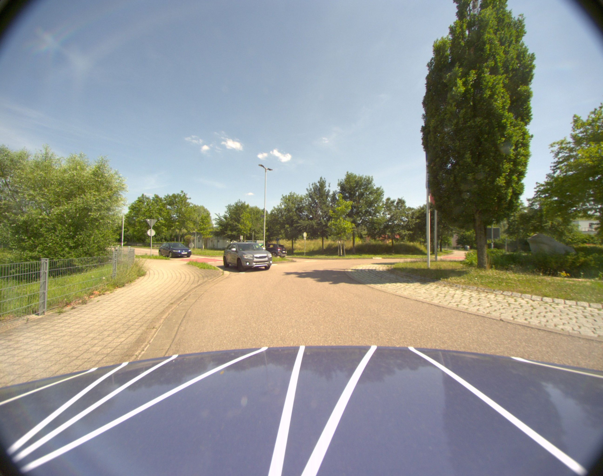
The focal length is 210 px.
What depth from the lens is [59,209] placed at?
11.3 m

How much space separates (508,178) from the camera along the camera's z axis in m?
6.50

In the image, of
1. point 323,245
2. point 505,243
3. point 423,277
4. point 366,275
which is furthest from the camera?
point 505,243

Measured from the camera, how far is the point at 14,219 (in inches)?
422

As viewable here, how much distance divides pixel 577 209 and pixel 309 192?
28.2m

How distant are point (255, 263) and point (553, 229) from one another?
1435 inches

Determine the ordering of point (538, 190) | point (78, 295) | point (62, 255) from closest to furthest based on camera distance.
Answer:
1. point (78, 295)
2. point (62, 255)
3. point (538, 190)

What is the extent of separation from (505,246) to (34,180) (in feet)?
230

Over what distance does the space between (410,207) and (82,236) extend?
37650 mm

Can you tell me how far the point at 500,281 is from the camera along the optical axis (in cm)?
677

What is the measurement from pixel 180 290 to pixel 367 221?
31168 millimetres

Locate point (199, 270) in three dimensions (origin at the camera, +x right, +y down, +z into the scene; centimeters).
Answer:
(-580, 167, 1190)

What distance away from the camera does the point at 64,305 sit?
482 cm

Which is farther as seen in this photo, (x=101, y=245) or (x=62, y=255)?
(x=101, y=245)

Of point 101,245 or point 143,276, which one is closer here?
point 143,276

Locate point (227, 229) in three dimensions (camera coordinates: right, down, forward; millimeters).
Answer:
(-15878, -2370, 44907)

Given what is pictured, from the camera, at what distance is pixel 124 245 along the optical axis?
1217 centimetres

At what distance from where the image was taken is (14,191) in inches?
450

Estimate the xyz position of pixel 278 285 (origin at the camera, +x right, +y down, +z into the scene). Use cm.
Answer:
(-89, 169, 793)

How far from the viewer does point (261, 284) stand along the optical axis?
319 inches

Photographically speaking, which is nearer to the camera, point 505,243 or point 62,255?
point 62,255

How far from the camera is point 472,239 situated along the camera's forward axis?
72.6 meters

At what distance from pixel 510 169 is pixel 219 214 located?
44353 millimetres
